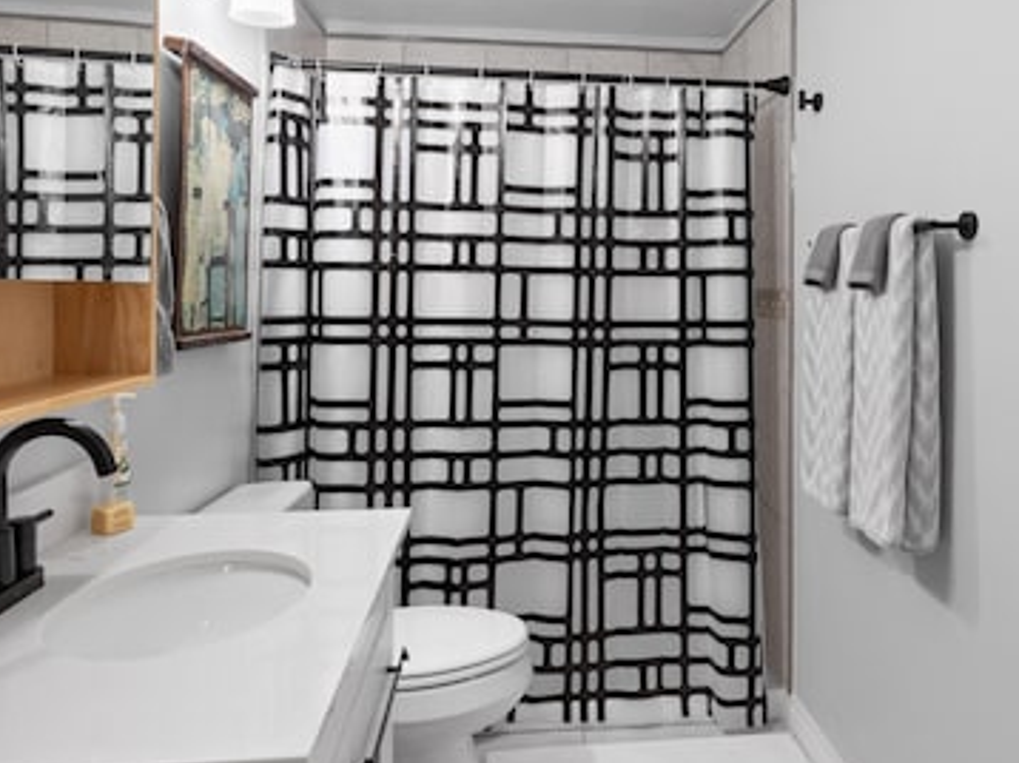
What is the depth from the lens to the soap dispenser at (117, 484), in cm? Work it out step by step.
Edges: (113, 397), (113, 536)
Physical size across the view ≈ 24.2 cm
Apparent size = 536 - 397 = 139 px
Focal length ≈ 840 px
Depth = focal length × physical size / apparent size = 840 × 24.2 / 139 = 146.2 cm
